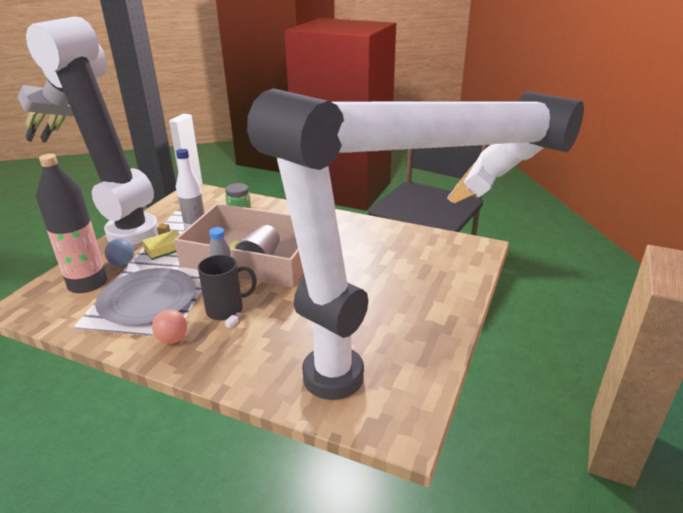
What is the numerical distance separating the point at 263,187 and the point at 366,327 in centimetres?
290.2

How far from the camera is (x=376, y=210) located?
8.402ft

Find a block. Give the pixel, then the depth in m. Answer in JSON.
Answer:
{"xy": [163, 229], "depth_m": 1.436}

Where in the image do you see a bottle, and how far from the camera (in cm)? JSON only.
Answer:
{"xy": [69, 228], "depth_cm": 114.8}

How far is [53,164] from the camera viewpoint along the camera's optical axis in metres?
1.104

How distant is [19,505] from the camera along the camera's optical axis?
179.6 cm

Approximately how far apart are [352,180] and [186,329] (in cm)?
251.2

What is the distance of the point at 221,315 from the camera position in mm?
1135

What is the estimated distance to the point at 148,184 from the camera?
1.402 meters

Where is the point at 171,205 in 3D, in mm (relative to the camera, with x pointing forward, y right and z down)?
(1603, -503, -150)

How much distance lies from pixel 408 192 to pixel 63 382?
5.833 ft

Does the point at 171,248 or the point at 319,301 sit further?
the point at 171,248

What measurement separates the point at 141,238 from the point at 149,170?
1.308 meters

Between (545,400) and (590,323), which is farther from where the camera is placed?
(590,323)

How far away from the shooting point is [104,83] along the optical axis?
425.0 centimetres

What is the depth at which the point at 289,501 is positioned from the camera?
179.5 centimetres

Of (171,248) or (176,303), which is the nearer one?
(176,303)

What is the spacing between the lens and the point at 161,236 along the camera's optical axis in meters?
1.386

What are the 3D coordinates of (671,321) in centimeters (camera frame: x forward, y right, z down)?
(148.4, 90.4, 17.8)
